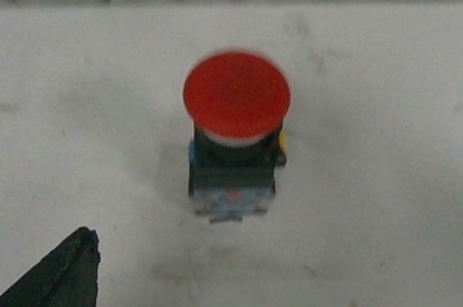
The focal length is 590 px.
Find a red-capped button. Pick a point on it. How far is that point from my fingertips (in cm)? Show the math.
Where the fingertips would meet: at (315, 230), depth ≈ 10.0 cm
Red-capped button: at (235, 92), depth ≈ 20.7 cm
Ahead = object depth - fingertip depth = 20.7 - 10.0 = 10.7 cm
Right of the fingertips ≈ -1.9 cm
Down from the fingertips ≈ -2.5 cm
Total distance = sqrt(ahead^2 + right^2 + down^2) = sqrt(10.7^2 + (-1.9)^2 + (-2.5)^2) = 11.2 cm
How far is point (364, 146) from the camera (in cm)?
28.7
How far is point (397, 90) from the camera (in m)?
0.31
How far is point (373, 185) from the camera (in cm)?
27.5
